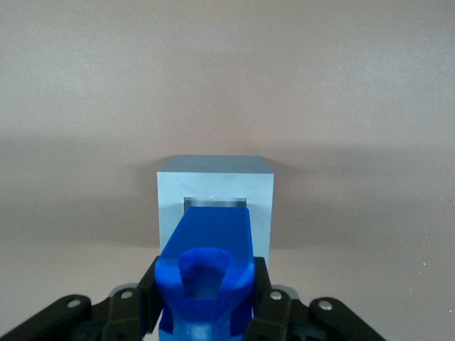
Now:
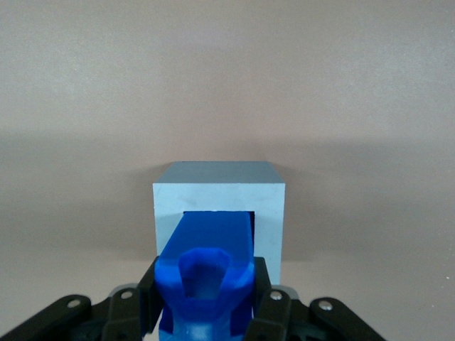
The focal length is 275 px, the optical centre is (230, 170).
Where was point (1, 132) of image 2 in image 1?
[17, 125]
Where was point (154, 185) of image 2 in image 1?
[158, 173]
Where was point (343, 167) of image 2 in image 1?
[328, 160]
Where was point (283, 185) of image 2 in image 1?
[272, 175]
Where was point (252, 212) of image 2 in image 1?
[245, 200]
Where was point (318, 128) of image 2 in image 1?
[306, 125]
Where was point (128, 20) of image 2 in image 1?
[134, 24]
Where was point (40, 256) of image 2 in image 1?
[51, 240]
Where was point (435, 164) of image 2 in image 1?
[411, 159]
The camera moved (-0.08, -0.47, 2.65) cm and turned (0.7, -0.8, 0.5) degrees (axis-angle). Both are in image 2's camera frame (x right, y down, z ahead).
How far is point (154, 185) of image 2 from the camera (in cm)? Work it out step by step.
Same point in image 1: (158, 173)
Lens distortion: small
Corrected for the turn = (158, 173) rotated by (-0.7, 0.8, -0.5) degrees = (162, 177)
Disparity in x = 162 - 154 = 8 px, too small to triangulate
Estimated depth ~ 18.8 cm
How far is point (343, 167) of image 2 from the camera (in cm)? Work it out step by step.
Same point in image 1: (328, 160)
Lens distortion: small
Corrected for the turn = (328, 160) rotated by (-0.7, 0.8, -0.5) degrees = (332, 162)
Disparity in x = 332 - 343 = -11 px
Pixels from centre = 332 - 230 = 102 px
Depth = (focal length * move right - pixels from centre * move ahead) / disparity = (275 * (-0.08) - 102 * 2.65) / (-11) = (-22 - 270.3) / (-11) = -292.3 / (-11) = 26.6 cm
